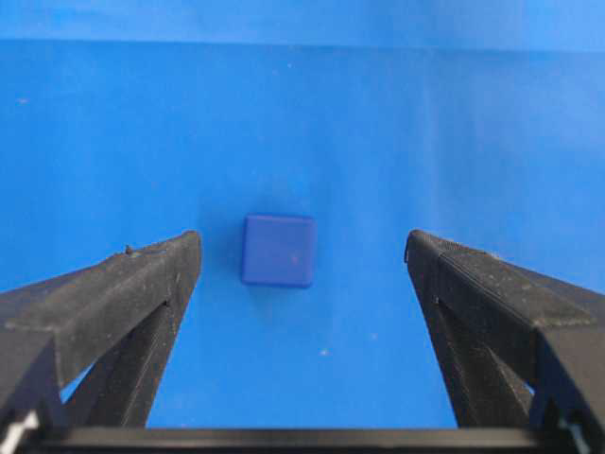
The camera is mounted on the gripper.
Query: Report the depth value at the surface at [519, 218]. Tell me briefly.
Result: 15 in, roughly.
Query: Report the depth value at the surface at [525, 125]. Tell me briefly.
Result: 15 in, roughly.
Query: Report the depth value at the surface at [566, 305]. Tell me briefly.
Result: 4 in, roughly.
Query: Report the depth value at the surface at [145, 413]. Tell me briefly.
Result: 5 in, roughly.
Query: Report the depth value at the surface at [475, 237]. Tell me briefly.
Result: 15 in, roughly.
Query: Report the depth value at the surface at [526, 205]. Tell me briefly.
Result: 15 in, roughly.
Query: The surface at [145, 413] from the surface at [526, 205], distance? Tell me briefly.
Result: Around 12 in.
